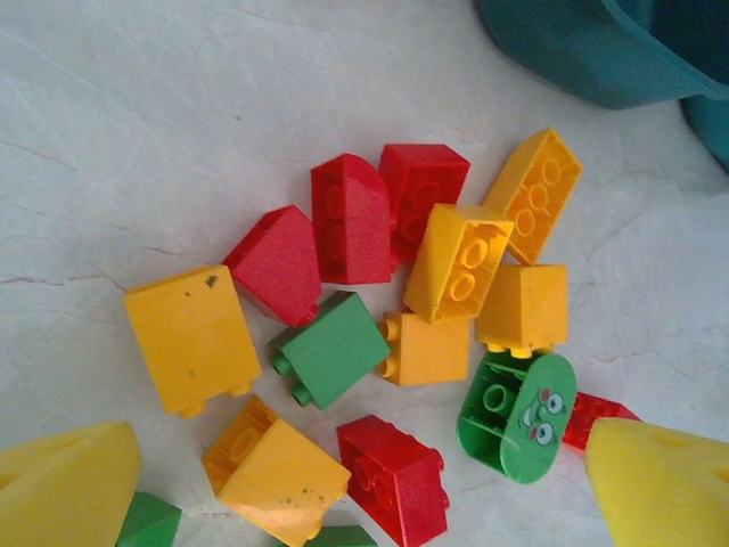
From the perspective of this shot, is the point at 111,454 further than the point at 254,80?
No

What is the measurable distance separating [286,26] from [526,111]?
0.14 metres

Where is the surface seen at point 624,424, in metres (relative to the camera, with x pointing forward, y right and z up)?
(0.084, 0.050, -0.028)

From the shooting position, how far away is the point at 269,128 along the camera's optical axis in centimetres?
17.8

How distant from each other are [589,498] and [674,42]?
0.28 m

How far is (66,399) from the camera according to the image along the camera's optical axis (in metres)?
0.15

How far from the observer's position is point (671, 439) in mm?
78

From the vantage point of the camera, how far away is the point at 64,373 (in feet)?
0.49

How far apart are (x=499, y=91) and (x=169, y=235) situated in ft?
0.59

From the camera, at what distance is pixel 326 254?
174 millimetres

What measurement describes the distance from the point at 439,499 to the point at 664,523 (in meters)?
0.10

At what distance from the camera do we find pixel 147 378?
16.0cm

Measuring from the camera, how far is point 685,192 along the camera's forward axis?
320mm

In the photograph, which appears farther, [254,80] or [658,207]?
[658,207]

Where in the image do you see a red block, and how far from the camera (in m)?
(393,479), 0.155 m

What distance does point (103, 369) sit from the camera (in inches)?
6.04

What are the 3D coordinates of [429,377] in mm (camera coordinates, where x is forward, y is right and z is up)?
(199, 32, -46)

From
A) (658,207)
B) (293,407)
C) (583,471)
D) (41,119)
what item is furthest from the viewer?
(658,207)
